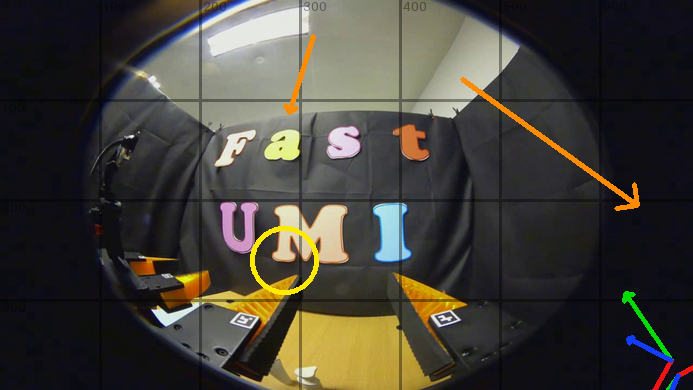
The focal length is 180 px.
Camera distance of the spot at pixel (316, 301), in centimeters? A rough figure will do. Depth: 69 centimetres.
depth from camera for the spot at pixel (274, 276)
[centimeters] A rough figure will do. It's about 72 centimetres away.
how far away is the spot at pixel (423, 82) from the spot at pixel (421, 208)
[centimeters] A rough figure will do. I'd say 213 centimetres.
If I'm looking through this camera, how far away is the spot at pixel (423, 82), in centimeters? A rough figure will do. It's 164 centimetres away.
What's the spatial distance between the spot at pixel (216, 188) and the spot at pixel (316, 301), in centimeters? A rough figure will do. Somewhere around 95 centimetres.
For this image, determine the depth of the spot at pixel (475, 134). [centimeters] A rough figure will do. Estimated at 74 centimetres.
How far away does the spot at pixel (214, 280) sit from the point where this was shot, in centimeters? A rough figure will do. Roughly 71 centimetres.
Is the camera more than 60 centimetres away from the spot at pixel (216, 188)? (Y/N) Y
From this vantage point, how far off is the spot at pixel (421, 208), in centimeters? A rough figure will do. Roughly 79 centimetres.
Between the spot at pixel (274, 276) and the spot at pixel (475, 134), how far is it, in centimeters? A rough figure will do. Approximately 141 centimetres.
